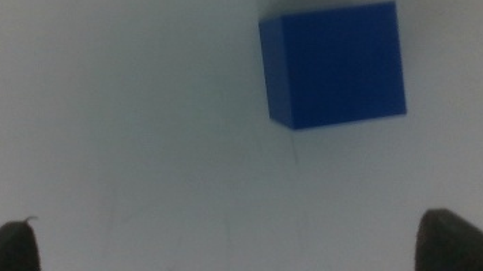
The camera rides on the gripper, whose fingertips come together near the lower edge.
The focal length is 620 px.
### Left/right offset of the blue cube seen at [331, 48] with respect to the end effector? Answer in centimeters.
4.8 centimeters to the right

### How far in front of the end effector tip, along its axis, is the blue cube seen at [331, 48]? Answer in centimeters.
14.8 centimeters

